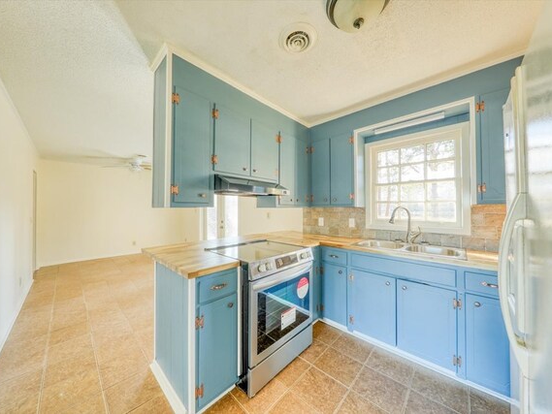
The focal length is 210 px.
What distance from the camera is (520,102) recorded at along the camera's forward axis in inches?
37.2

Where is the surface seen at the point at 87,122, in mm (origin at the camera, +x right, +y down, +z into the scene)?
(-2647, -1181, 2809)

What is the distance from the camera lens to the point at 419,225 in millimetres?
2309

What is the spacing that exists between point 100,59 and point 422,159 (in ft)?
10.4

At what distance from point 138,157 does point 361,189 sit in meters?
4.62

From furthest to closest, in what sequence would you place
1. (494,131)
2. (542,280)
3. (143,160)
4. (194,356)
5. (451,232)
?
(143,160), (451,232), (494,131), (194,356), (542,280)

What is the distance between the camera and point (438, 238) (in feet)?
7.20

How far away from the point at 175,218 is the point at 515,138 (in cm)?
679

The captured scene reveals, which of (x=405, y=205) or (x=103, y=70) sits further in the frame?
(x=405, y=205)

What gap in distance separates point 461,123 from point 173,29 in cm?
261

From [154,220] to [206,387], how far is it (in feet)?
18.4

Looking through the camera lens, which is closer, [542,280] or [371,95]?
[542,280]

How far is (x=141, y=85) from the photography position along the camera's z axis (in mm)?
2039

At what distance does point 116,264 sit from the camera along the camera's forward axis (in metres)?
4.63

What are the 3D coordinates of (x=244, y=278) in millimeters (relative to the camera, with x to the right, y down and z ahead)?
(-228, 511, 1472)

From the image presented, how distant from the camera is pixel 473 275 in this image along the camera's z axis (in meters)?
1.59

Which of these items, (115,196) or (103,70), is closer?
(103,70)

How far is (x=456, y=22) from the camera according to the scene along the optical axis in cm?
141

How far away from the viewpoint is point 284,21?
134 cm

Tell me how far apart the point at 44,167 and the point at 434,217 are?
7214mm

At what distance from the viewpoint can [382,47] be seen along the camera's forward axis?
1.59 m

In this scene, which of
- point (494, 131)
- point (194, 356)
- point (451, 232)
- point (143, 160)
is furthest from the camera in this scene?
point (143, 160)

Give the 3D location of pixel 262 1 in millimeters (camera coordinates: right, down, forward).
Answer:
(-85, -1190, 1202)
